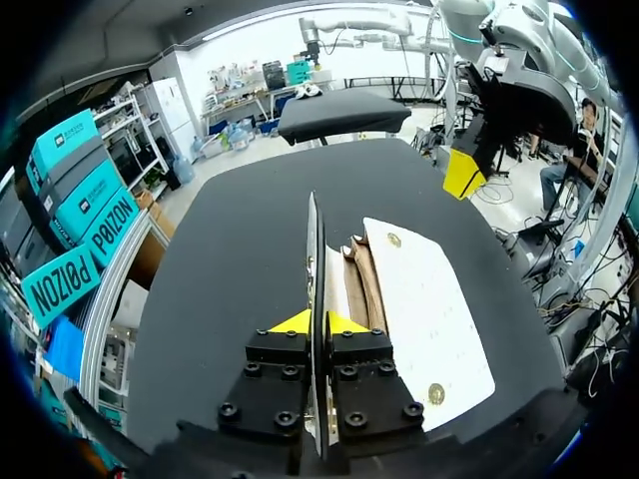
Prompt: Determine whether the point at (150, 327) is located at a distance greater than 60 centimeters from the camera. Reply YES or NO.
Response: NO.

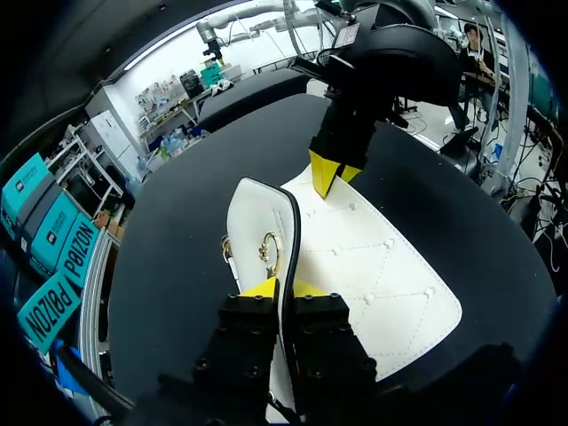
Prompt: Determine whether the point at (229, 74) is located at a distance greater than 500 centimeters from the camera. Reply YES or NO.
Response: NO.

